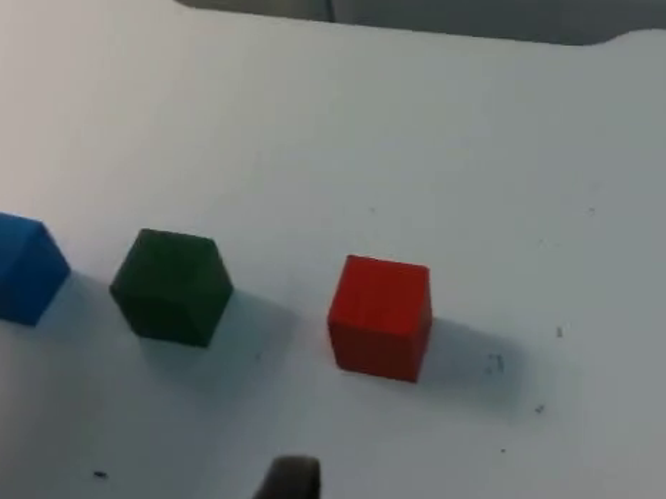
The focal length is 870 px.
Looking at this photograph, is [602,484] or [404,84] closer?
[602,484]

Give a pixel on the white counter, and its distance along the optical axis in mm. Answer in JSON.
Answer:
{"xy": [612, 206], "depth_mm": 573}

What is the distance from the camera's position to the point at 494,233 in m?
0.571

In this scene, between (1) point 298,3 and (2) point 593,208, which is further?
(1) point 298,3

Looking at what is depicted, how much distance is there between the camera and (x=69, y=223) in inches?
24.73

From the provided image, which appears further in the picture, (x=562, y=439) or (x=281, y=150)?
(x=281, y=150)

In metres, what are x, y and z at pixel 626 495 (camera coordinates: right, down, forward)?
(0.153, 0.128, 0.446)

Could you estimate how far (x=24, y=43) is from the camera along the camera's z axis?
77.5 centimetres

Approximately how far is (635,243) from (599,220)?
0.028 meters

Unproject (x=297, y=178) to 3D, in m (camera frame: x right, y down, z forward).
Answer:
(-0.026, -0.051, 0.628)

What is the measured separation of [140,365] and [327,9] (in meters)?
0.420

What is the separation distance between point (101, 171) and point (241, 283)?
16.2cm

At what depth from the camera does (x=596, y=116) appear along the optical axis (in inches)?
24.74

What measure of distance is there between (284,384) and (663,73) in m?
0.369

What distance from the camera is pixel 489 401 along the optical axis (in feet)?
1.614

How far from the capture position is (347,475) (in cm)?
47.5

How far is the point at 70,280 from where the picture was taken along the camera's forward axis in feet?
1.947

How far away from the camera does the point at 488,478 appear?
46.2 cm
